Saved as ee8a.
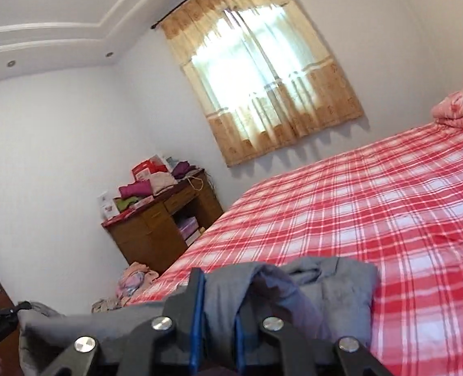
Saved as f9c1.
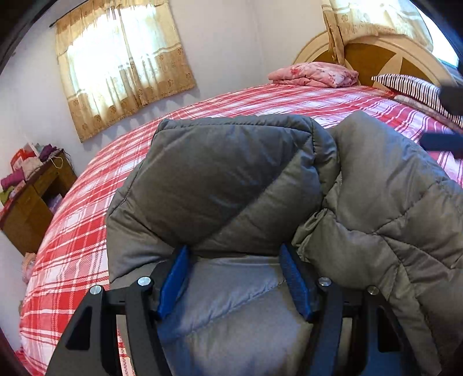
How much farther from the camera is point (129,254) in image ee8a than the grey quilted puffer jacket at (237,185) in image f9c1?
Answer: 6.6 ft
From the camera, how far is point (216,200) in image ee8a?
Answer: 9.4 ft
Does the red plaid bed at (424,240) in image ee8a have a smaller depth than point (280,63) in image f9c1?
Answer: yes
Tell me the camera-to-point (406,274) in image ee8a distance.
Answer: 1.1 ft
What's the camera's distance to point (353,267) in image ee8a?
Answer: 1.2 ft
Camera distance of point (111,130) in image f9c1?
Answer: 5.1 ft
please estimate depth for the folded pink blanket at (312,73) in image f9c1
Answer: 2.4 ft
